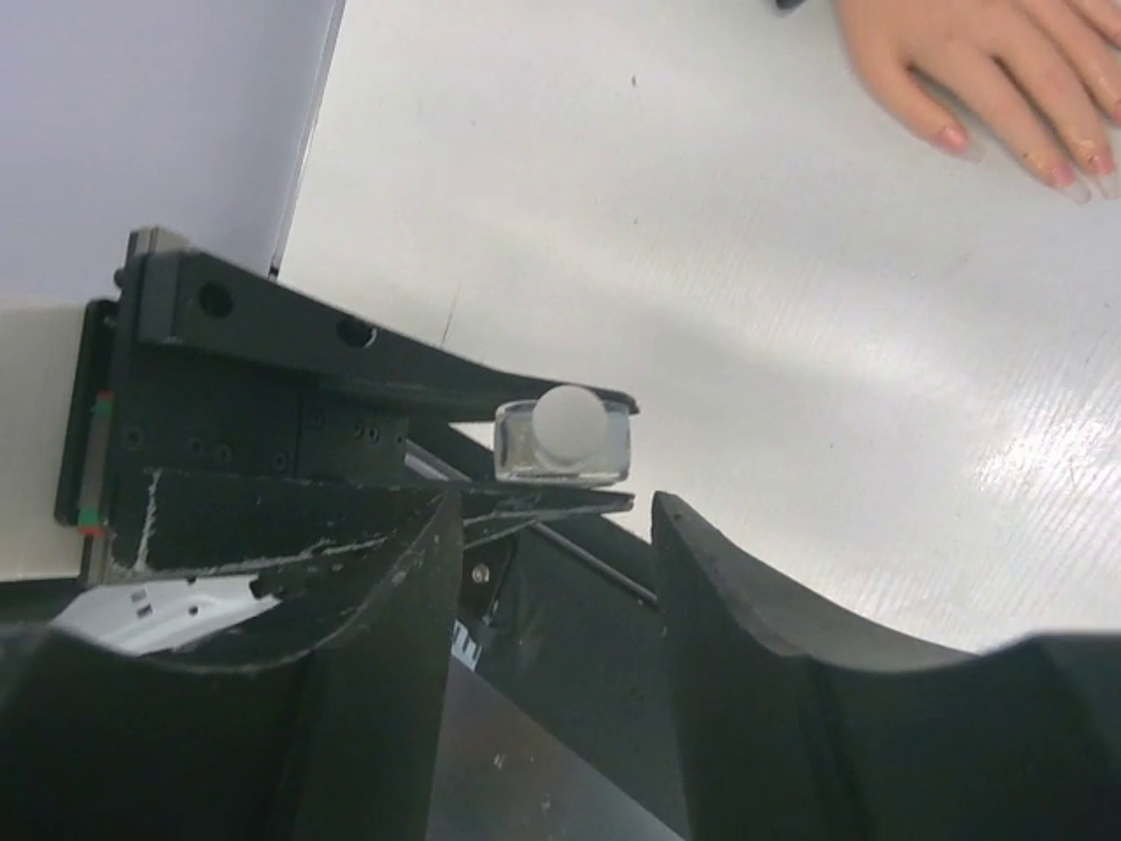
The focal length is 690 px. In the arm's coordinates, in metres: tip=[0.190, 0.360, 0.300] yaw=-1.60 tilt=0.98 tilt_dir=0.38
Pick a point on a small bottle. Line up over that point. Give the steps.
Small bottle: at (566, 437)
Where the gripper would land: (814, 449)
Offset right in the picture ≈ 0.004 m
Offset up in the picture ≈ 0.016 m
Picture right, in the arm's axes = (cos(yaw), sin(yaw)) = (cos(-1.60), sin(-1.60)) = (-0.029, -1.000)
Picture up, in the arm's axes = (-sin(yaw), cos(yaw)) = (1.000, -0.029)
Move = offset right · picture right + offset up · picture up = 0.004 · (-0.029, -1.000) + 0.016 · (1.000, -0.029) = (0.016, -0.004) m
Goal = tip + move = (0.190, 0.360) + (0.016, -0.004) = (0.206, 0.356) m
Distance to move = √(0.016² + (-0.004)²) = 0.016 m
Lined up before moving (within 0.02 m)? 0.016 < 0.02, so yes
